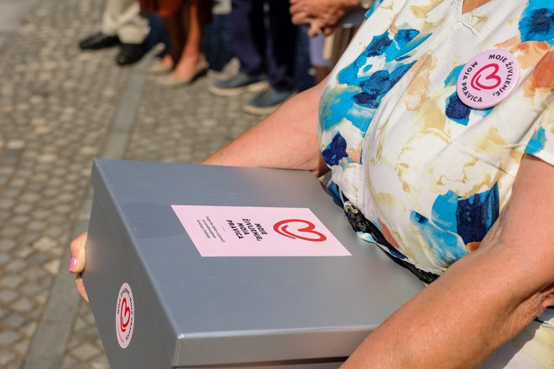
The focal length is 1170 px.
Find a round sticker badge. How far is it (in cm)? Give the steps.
Location: (124, 315)
Edges: (123, 348), (125, 283)
Size in pixels = √((125 - 123)² + (348 - 283)²) = 65 px
Physical size ≈ 7.0 cm
Depth = focal length · physical size / size in pixels = 1170 · 7.0 / 65 = 126.0 cm
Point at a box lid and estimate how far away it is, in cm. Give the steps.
Location: (248, 285)
Edges: (94, 187), (378, 323)
Size in pixels = √((378 - 94)² + (323 - 187)²) = 315 px
Physical size ≈ 32.1 cm
Depth = focal length · physical size / size in pixels = 1170 · 32.1 / 315 = 119.2 cm
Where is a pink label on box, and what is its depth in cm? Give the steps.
Location: (258, 231)
Edges: (180, 221), (347, 250)
Size in pixels = √((347 - 180)² + (250 - 221)²) = 169 px
Physical size ≈ 18.4 cm
Depth = focal length · physical size / size in pixels = 1170 · 18.4 / 169 = 127.4 cm
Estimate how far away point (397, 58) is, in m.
1.31
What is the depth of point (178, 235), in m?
1.24
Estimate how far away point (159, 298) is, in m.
1.13
